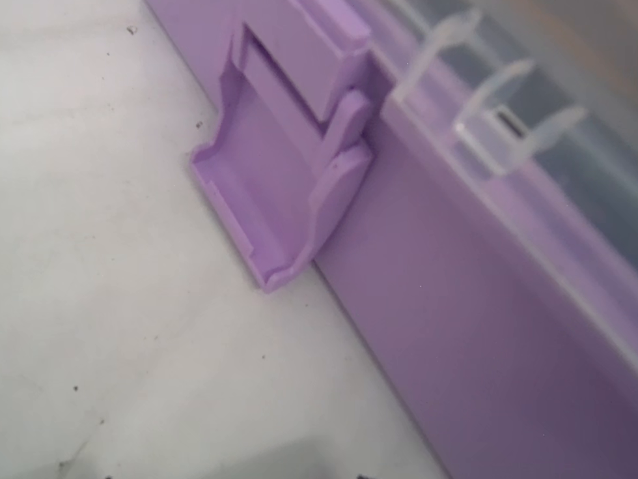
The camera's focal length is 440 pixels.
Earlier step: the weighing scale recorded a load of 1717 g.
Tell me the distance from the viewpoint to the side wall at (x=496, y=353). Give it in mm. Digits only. 82
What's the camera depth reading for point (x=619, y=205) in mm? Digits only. 61
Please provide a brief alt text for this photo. Close-up of a plastic container's latch
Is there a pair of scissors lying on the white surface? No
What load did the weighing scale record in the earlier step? 1717 g
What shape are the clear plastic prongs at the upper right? Curved, like hooks
